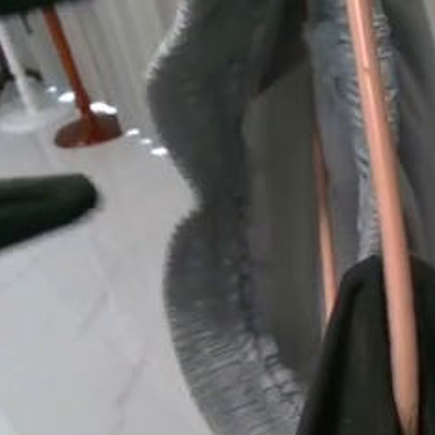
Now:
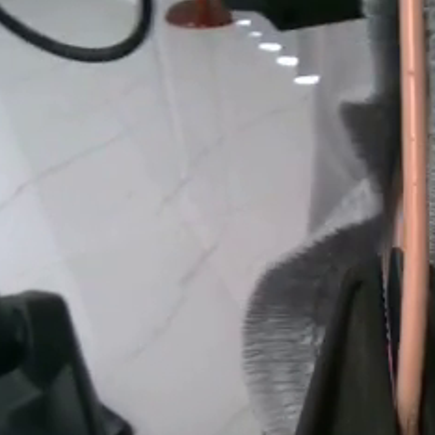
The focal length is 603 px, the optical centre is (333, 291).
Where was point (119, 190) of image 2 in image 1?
[36, 322]
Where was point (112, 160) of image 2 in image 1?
[24, 294]
